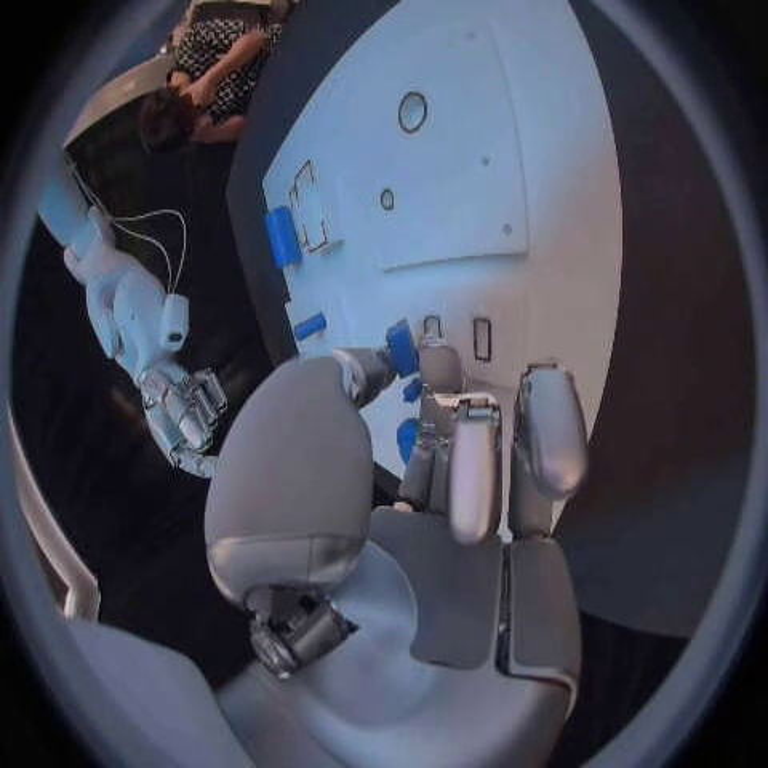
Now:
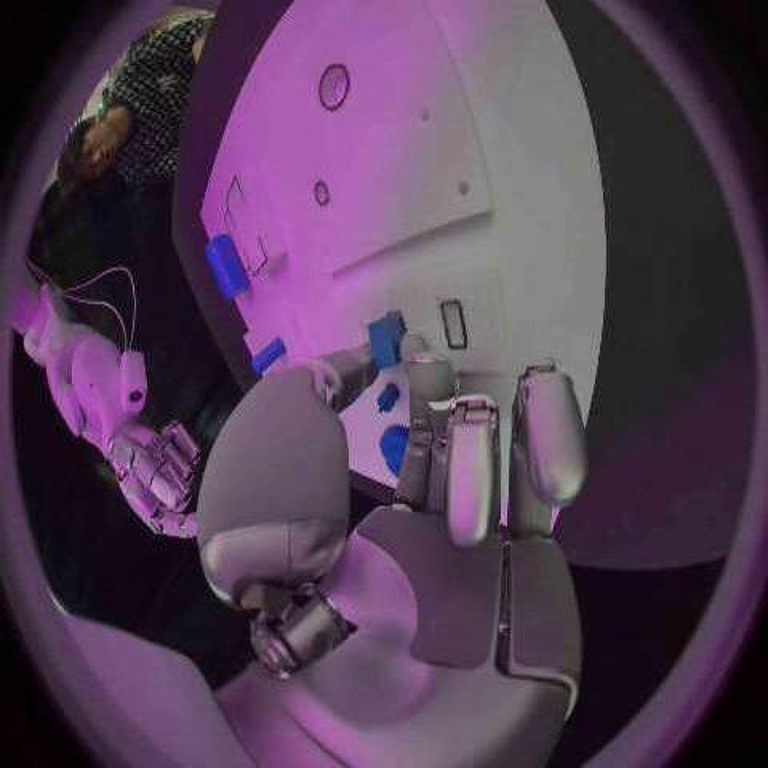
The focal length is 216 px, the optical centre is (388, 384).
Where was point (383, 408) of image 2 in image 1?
[407, 399]
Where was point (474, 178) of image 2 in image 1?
[516, 223]
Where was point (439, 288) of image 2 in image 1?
[474, 306]
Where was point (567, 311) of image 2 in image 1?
[578, 350]
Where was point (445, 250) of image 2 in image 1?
[484, 276]
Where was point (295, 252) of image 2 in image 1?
[352, 241]
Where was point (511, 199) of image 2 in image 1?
[544, 247]
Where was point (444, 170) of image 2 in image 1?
[493, 210]
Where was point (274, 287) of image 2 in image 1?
[325, 267]
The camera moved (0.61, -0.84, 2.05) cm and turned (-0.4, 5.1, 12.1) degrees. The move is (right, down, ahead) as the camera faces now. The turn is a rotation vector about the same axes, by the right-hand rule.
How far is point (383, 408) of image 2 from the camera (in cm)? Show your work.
In image 1: (407, 399)
Lens distortion: small
Without the rotation = (407, 399) rotated by (0.4, -5.1, -12.1) degrees = (390, 395)
Shift in y = 395 - 408 = -13 px
Pixels from centre = 395 - 384 = 11 px
Depth = (focal length * move down - pixels from centre * move ahead) / shift = (216 * (-0.84) - 11 * 2.05) / (-13) = (-181.44 - 22.55) / (-13) = -203.99 / (-13) = 15.7 cm
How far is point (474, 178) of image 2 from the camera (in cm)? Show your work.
In image 1: (516, 223)
Lens distortion: too large to triangulate
Depth: about 6.9 cm
